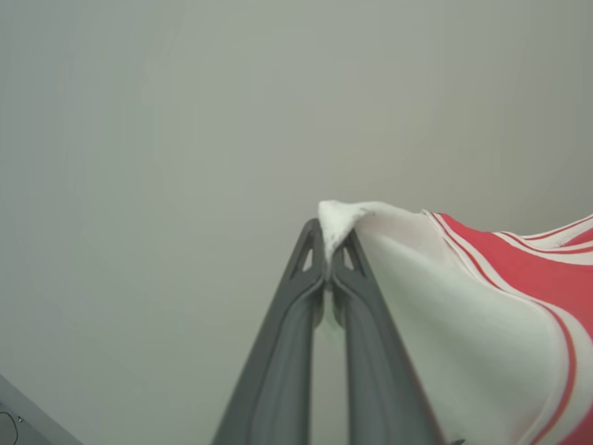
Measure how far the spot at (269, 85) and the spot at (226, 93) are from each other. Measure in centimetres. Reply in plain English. From the spot at (269, 85) to the spot at (226, 93) it is 5.5 cm.
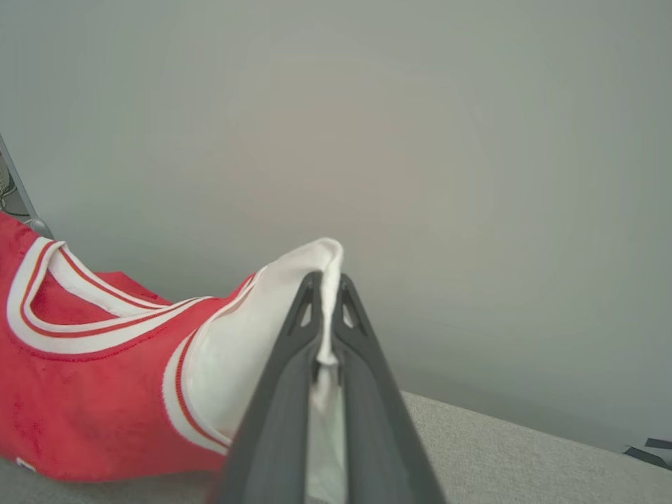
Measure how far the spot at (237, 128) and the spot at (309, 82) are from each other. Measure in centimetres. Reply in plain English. From the spot at (237, 128) to the spot at (309, 82) it is 10.1 cm.
